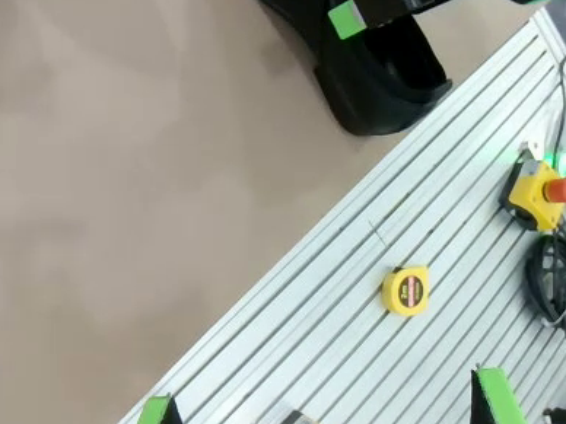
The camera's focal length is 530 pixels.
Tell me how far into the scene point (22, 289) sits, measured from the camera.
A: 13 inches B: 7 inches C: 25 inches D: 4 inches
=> A
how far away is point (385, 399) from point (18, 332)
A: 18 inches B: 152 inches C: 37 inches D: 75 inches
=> A
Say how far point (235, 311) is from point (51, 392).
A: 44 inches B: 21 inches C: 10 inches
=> C
